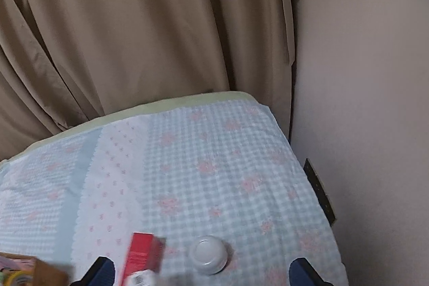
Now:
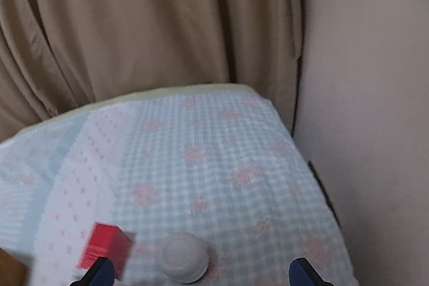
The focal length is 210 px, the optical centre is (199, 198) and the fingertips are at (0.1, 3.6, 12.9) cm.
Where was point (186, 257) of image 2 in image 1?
[211, 254]
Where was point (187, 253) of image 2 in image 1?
[211, 251]
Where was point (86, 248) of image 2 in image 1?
[127, 254]
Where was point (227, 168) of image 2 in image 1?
[235, 178]
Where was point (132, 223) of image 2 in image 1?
[162, 230]
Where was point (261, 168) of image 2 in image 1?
[263, 176]
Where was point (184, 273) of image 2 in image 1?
[210, 267]
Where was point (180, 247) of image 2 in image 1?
[205, 247]
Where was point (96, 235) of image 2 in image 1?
[135, 242]
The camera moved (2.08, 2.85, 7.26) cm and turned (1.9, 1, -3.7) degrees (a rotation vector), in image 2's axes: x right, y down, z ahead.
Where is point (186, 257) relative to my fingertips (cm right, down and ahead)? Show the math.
Match in image 1: (211, 254)
Lens distortion: small
Corrected for the turn = (211, 254) rotated by (-1.9, -1, 3.7) degrees = (204, 262)
Parallax in x = 204 - 186 = 18 px
Pixels from centre = 204 - 199 = 5 px
Depth = (focal length * move right - pixels from centre * move ahead) / parallax = (210 * 2.08 - 5 * 7.26) / 18 = (436.8 - 36.3) / 18 = 400.5 / 18 = 22.2 cm
Right of the camera ~ -1.5 cm
Down from the camera ~ 6.5 cm
Offset = (right, down, depth) - fingertips = (-1.5, 6.5, 22.2) - (0.1, 3.6, 12.9) = (-1.6, 2.9, 9.3) cm
Between the fingers? no
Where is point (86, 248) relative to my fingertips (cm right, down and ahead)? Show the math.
Match in image 1: (127, 254)
Lens distortion: too large to triangulate
Depth ~ 23.9 cm
Right of the camera ~ -14.8 cm
Down from the camera ~ 6.6 cm
Offset = (right, down, depth) - fingertips = (-14.8, 6.6, 23.9) - (0.1, 3.6, 12.9) = (-14.9, 3.0, 11.0) cm
Between the fingers? no
